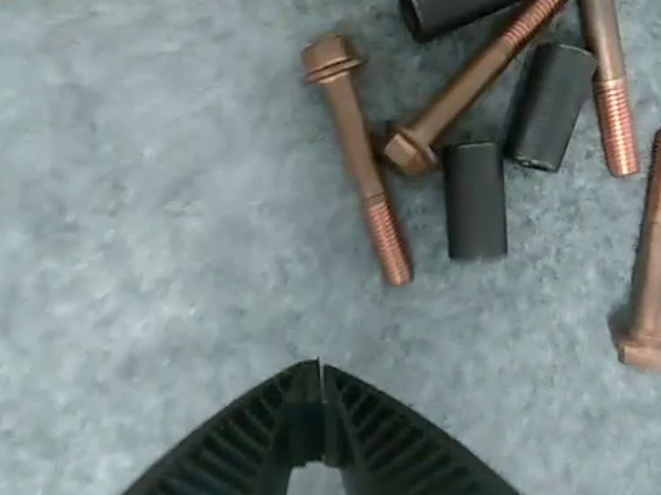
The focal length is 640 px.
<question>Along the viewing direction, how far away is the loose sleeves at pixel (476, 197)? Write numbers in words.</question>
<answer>nineteen centimetres</answer>
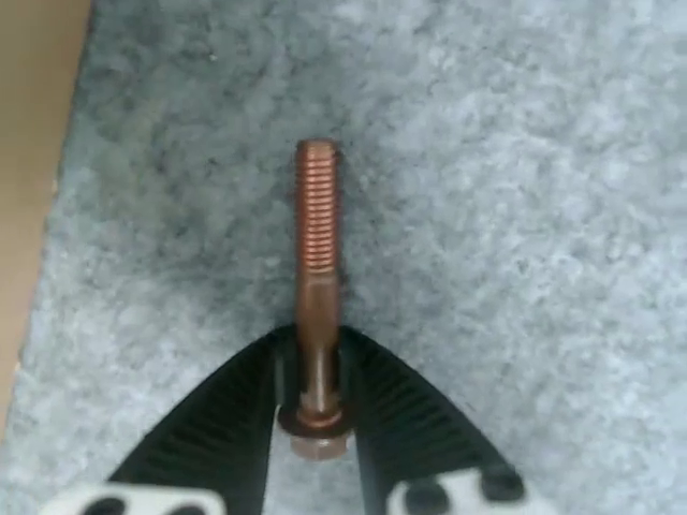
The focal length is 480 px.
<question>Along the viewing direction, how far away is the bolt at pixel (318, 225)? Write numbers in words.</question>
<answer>ten centimetres</answer>
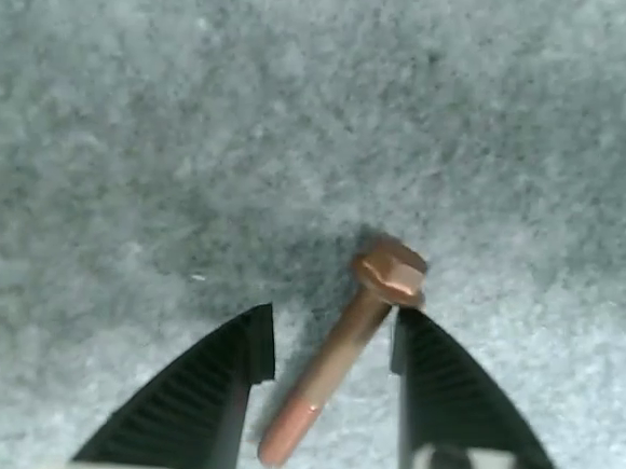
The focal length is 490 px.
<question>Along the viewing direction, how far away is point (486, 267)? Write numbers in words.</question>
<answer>fourteen centimetres</answer>
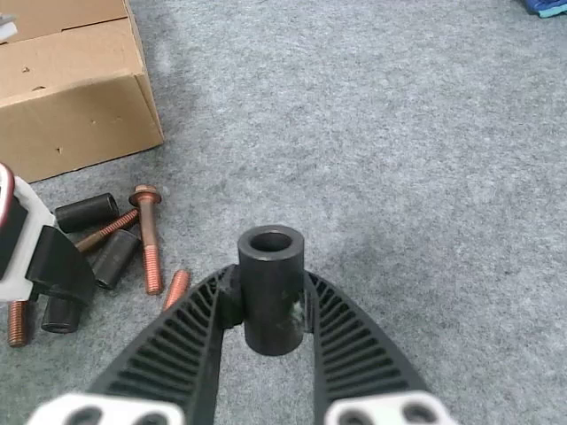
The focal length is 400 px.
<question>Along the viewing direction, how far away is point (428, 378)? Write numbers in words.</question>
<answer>twenty-two centimetres</answer>
